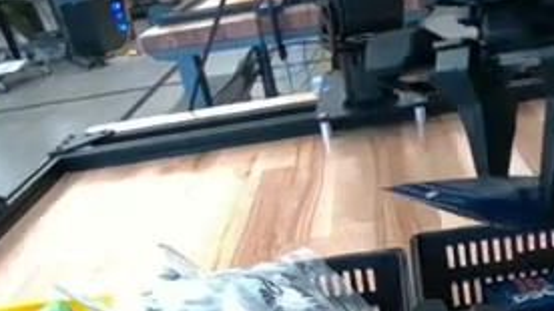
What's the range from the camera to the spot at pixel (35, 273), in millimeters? approx. 581 mm
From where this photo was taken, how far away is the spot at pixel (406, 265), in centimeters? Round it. approx. 35 cm
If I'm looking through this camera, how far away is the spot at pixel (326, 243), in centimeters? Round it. approx. 51 cm
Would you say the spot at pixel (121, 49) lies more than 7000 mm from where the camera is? nope
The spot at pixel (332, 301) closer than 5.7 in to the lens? nope
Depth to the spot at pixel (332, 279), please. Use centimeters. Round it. approx. 35 cm
